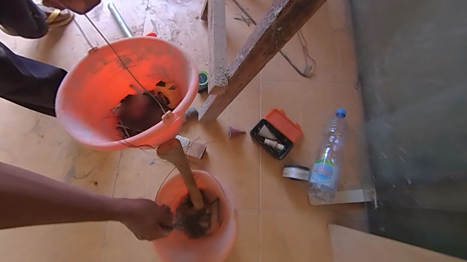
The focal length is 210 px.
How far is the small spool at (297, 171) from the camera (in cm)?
72.3
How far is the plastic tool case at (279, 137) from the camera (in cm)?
77.6
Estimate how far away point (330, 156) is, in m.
0.682
